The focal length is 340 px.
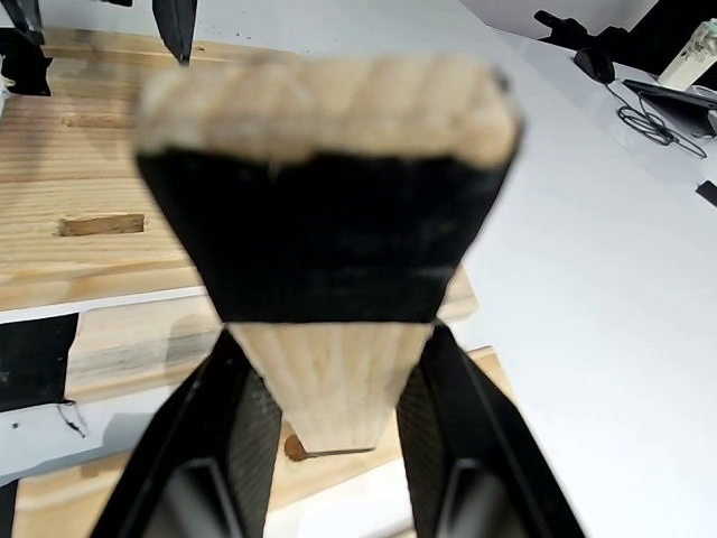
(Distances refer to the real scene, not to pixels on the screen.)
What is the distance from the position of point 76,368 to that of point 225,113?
0.501 feet

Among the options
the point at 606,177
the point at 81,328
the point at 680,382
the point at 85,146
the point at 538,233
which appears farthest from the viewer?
the point at 606,177

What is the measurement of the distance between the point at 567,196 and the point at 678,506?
0.935 feet

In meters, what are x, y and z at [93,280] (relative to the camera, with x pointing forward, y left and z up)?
(0.157, 0.119, 0.003)

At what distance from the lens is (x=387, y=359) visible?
64mm

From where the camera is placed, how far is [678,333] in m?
0.28

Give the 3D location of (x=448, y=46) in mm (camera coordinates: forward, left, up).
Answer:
(534, -152, 378)

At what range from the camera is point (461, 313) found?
0.22 meters

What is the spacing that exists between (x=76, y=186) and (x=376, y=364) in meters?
0.20

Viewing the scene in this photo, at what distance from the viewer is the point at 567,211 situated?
0.35 meters

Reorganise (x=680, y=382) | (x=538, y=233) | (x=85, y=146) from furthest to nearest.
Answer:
(x=538, y=233), (x=680, y=382), (x=85, y=146)

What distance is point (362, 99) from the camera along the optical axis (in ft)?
0.11

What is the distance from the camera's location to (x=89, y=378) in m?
0.14

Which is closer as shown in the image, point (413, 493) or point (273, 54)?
point (413, 493)

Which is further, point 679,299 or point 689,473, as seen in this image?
point 679,299

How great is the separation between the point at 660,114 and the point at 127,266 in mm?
923

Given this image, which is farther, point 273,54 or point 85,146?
point 273,54

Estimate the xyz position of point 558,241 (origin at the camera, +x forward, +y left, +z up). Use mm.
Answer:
(312, -189, 42)

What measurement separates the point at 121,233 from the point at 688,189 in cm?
67.0

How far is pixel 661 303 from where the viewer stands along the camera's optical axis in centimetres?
30.0

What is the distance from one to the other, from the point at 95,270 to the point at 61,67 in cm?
17.3

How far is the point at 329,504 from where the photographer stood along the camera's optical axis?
0.483 feet

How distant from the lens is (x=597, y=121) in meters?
0.53
